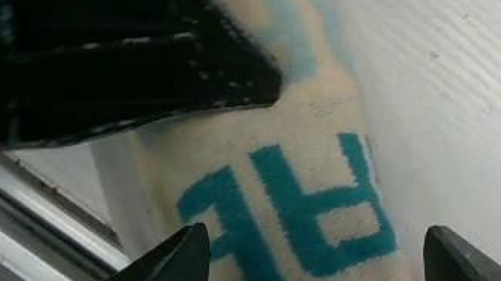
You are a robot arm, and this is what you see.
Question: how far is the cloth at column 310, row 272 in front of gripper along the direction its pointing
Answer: approx. 0.8 cm

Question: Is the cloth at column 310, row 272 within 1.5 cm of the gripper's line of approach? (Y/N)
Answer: N

